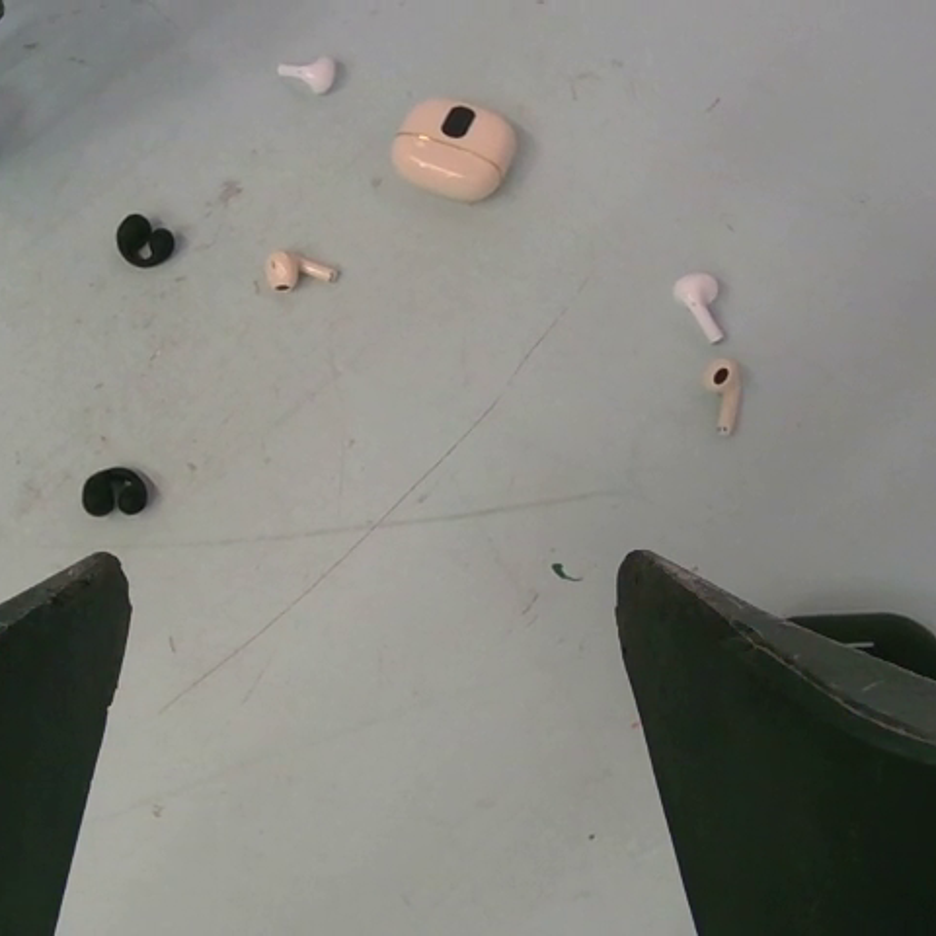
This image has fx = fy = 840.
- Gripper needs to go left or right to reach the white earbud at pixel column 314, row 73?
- Going by the photo, left.
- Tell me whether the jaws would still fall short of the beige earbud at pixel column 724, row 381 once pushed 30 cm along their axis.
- nope
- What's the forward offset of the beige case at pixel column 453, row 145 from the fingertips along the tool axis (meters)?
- It's 0.270 m.
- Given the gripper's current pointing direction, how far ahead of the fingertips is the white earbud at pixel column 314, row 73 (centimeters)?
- Around 33.7 cm to go.
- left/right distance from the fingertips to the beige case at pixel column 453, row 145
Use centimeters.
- For the beige case at pixel column 453, row 145: 3.7 cm to the right.
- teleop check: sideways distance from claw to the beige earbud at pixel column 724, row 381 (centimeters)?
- 14.8 cm to the right, approximately.
